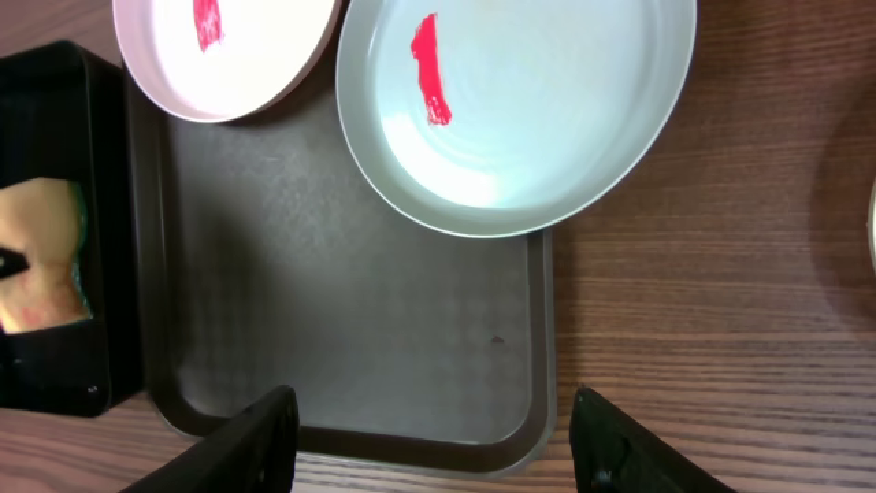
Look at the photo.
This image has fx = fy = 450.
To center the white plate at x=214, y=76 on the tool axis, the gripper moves 16 cm left and 5 cm up.
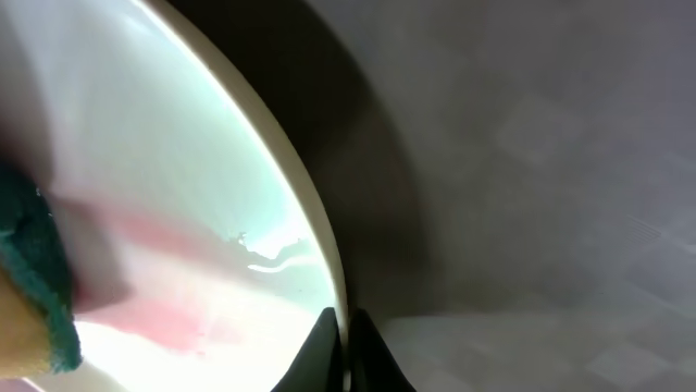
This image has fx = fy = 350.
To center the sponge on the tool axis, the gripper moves 11 cm left and 3 cm down.
